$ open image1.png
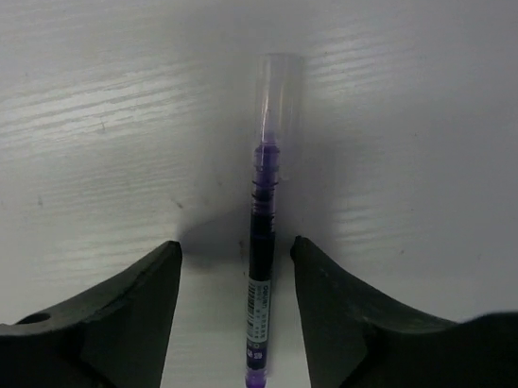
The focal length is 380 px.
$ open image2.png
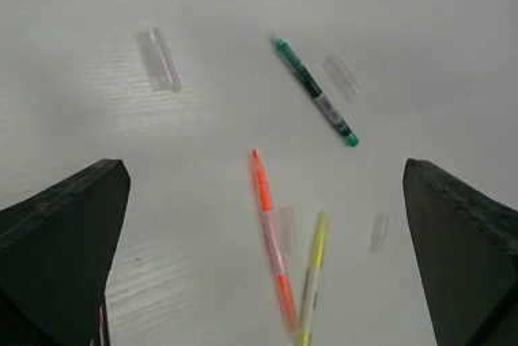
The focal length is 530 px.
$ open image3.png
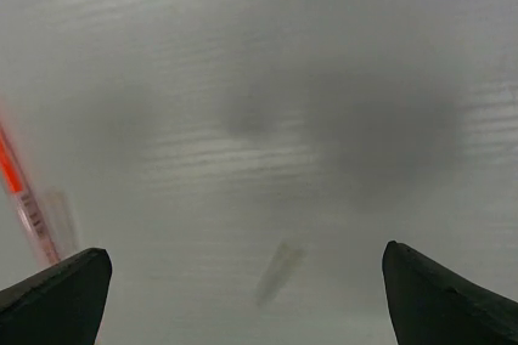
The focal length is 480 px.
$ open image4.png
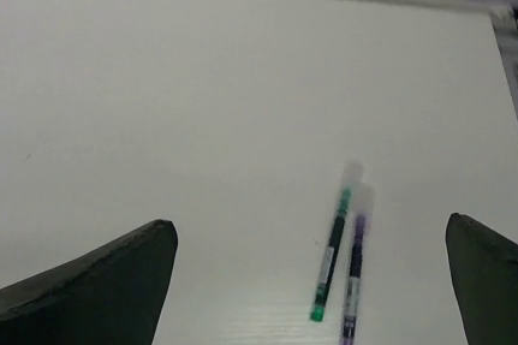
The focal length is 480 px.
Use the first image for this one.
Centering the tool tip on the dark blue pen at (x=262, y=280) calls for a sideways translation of 1.0 cm right.
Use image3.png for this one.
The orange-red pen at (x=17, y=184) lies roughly 13.7 cm from the fingertips.
